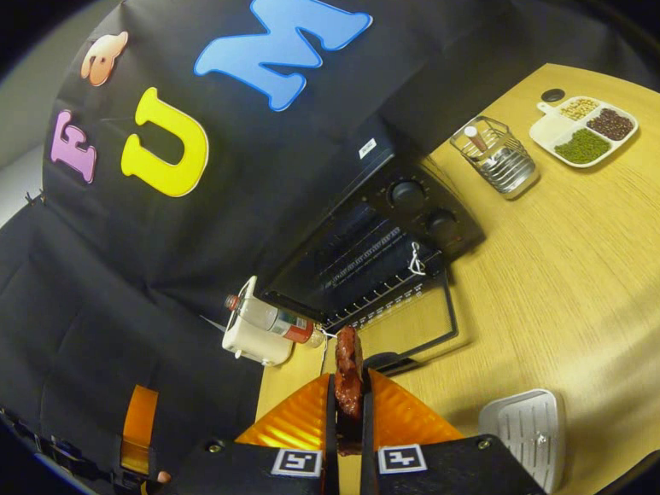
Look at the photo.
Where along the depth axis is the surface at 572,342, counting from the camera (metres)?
about 0.161 m
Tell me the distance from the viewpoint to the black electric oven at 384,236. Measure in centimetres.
about 48.0 cm
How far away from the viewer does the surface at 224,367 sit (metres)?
about 1.034 m
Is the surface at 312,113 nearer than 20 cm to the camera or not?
no
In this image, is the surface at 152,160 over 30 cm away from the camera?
yes
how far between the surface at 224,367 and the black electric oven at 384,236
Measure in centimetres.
about 99.6 cm
